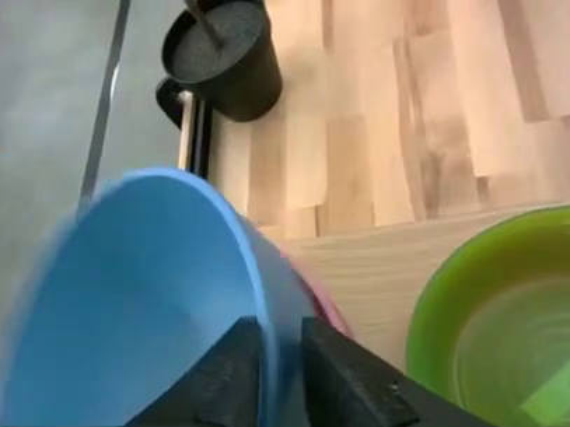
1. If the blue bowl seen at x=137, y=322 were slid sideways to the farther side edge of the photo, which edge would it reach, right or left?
right
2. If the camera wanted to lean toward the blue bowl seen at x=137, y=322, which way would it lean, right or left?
left
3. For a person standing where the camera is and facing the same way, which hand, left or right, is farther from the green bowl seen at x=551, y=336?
left
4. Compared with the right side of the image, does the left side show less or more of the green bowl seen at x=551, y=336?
less
